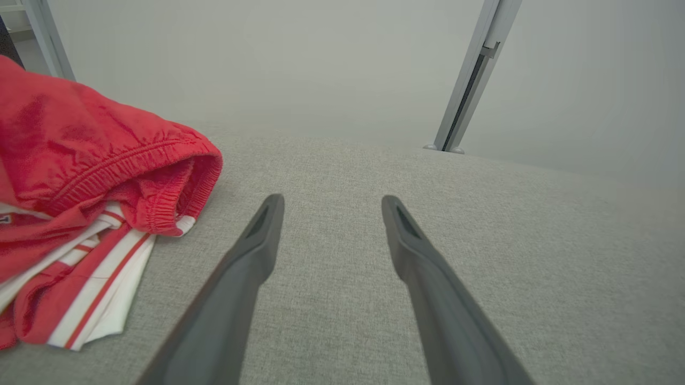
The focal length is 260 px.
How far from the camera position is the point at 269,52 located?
59.7 centimetres

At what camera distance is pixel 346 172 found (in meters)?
0.313

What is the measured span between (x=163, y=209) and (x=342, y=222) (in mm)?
142

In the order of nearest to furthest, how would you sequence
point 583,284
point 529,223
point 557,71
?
point 583,284
point 529,223
point 557,71

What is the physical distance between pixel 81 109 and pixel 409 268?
0.220 m

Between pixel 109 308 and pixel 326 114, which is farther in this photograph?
pixel 326 114

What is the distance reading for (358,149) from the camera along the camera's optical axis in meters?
0.367

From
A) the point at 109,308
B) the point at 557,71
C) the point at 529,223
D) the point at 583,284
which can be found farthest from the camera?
the point at 557,71

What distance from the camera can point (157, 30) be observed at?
1.907ft

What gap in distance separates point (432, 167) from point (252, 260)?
1.001 ft

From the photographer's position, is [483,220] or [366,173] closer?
[483,220]

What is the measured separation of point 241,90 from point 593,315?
725 mm

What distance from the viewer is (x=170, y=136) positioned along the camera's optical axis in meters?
0.196

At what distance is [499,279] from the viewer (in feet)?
0.678

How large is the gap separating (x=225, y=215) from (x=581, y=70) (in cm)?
78.1

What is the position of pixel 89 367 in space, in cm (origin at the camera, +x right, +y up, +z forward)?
(-14.2, -10.2, 13.9)

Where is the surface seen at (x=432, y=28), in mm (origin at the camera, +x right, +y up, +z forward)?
(192, 335, 547)

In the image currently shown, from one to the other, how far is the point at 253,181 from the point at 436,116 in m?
0.531

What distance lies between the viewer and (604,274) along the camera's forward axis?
223mm

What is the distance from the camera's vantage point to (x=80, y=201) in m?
0.161

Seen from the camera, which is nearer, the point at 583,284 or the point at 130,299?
the point at 130,299

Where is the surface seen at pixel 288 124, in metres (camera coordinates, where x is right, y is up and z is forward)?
(-0.141, 0.163, 0.699)

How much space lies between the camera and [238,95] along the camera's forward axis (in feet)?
2.174
